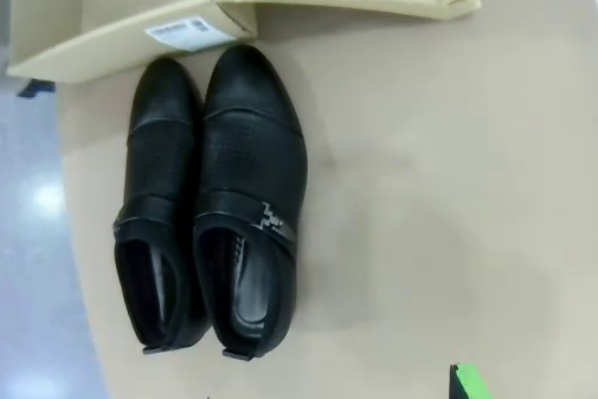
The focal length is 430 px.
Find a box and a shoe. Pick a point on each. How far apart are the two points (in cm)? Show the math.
Box: at (89, 23), depth ≈ 40.3 cm
Shoe: at (252, 188), depth ≈ 34.7 cm
Difference across the image ≈ 29.6 cm
Depth difference = 40.3 - 34.7 = 5.6 cm
Distance = sqrt(difference across the image^2 + depth difference^2) = sqrt(29.6^2 + 5.6^2) = 30.1 cm
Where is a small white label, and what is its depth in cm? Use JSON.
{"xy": [192, 34], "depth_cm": 32.9}
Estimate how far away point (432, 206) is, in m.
0.388
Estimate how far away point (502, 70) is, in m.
0.345
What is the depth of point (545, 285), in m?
0.382
